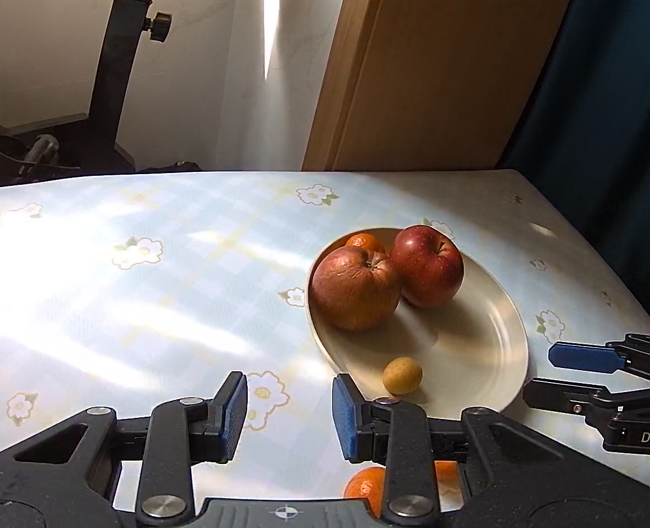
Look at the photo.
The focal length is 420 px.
### How far does the spot at pixel x=333, y=24 lie from the point of view of this shot?
About 45.0cm.

### Camera-to-spot at pixel x=228, y=53 range?
About 89.4cm.

### Please tell me the depth of the spot at pixel x=105, y=430 as seen from the camera.
About 7.6cm.

### The spot at pixel x=369, y=425 and the spot at pixel x=563, y=256: which is further from the camera?
The spot at pixel x=563, y=256.

